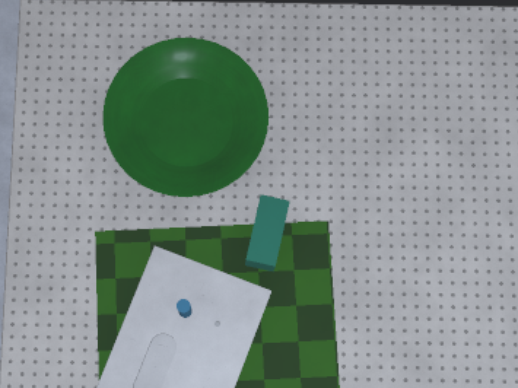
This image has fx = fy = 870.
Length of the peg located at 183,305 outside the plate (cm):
5
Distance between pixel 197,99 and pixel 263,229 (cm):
18
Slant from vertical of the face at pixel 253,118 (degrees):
59
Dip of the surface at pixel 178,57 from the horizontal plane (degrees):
30
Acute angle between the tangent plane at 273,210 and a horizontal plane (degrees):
0
